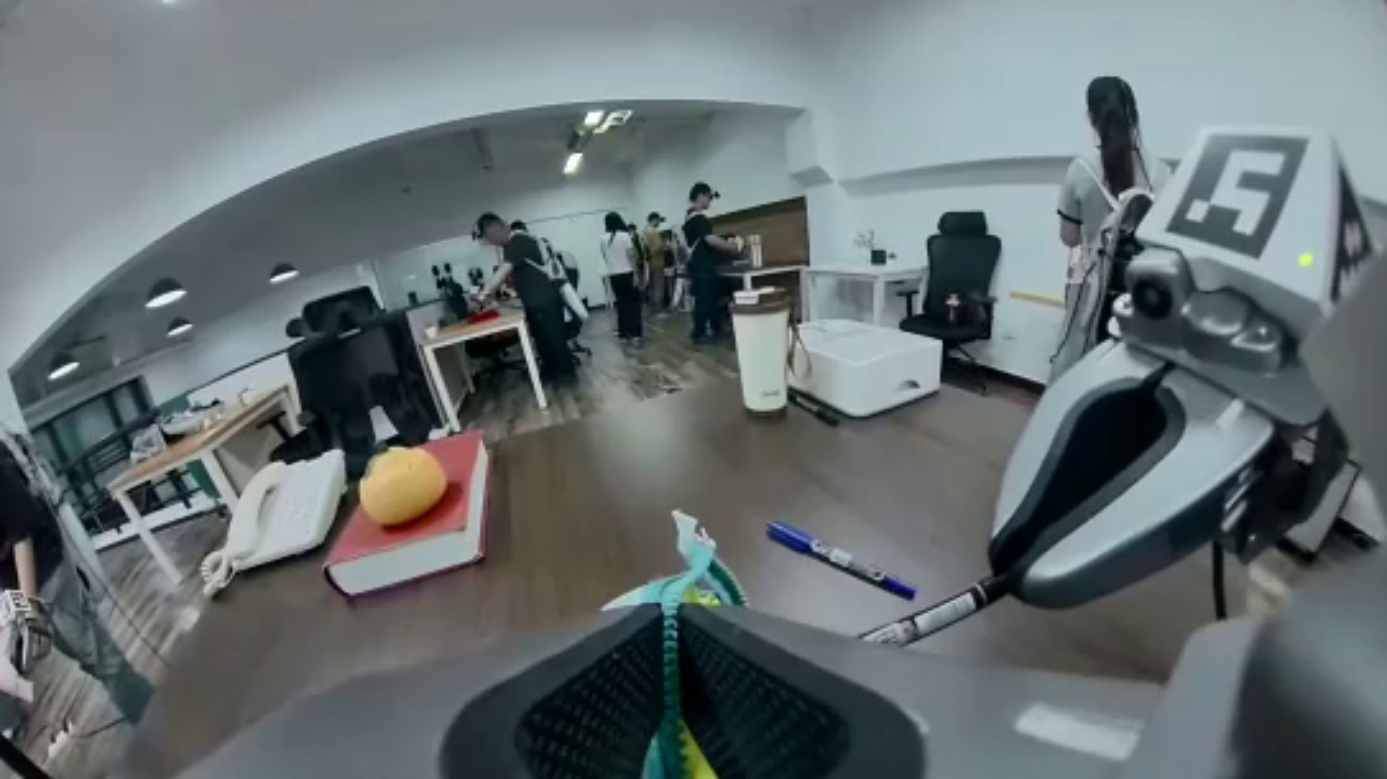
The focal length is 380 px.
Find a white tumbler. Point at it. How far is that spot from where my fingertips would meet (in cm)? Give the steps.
Where the fingertips would meet: at (699, 598), depth ≈ 11.0 cm
White tumbler: at (762, 317), depth ≈ 51.7 cm
Ahead = object depth - fingertip depth = 51.7 - 11.0 = 40.7 cm
Right of the fingertips ≈ 11.6 cm
Down from the fingertips ≈ -19.8 cm
Total distance = √(ahead² + right² + down²) = √(40.7² + 11.6² + (-19.8)²) = 46.7 cm
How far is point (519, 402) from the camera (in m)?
3.17
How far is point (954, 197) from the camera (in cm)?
209.7
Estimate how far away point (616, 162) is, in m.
5.26
